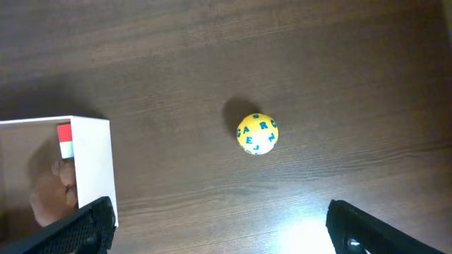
> Which direction, right or left in the image, do you nudge the ball to move it nearer the brown toy?
A) right
B) left
B
> If the brown toy must leave the photo by the nearest side, which way does it travel, right or left?
A) left
B) right
A
> If a horizontal line sweeps up the photo from its bottom edge, which would it touch first, the ball or the brown toy?
A) the ball
B) the brown toy
B
> If y increases upward from the bottom of the image, is the y of the ball minus the y of the brown toy positive or negative?
A) negative
B) positive
B
